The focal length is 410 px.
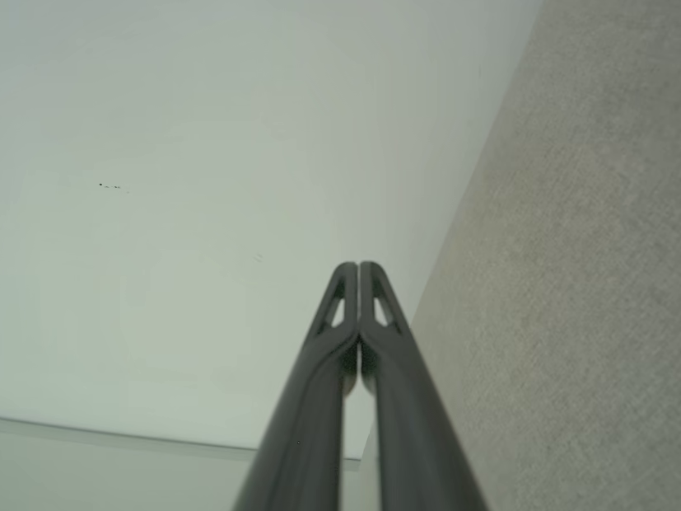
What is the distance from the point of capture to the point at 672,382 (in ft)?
0.485

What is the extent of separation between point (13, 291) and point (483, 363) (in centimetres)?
76.9

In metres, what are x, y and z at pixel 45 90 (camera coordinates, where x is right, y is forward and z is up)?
(-0.393, 0.538, 0.220)

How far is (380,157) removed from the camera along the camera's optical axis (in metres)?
0.601

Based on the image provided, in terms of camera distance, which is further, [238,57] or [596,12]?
[238,57]

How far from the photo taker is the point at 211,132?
575 millimetres

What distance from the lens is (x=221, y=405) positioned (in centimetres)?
82.9

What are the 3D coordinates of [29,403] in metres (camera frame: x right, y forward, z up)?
(-0.630, 0.821, -0.299)

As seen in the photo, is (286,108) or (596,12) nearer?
(596,12)

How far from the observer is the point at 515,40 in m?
0.509

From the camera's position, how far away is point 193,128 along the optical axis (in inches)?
22.58

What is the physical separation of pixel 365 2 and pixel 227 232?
1.237 feet

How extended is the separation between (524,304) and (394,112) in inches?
15.89

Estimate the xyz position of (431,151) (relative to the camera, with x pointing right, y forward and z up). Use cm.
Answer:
(13.6, 59.7, 15.6)

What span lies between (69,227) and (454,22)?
637 mm

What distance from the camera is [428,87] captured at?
0.557m

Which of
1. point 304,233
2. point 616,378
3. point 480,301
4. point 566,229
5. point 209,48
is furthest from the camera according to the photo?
point 304,233

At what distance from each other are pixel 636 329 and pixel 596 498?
79 mm

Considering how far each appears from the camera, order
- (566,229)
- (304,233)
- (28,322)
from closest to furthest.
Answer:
(566,229) → (304,233) → (28,322)

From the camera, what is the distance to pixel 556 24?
10.90 inches

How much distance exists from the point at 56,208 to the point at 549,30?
678 mm

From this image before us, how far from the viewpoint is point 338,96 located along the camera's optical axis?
565mm
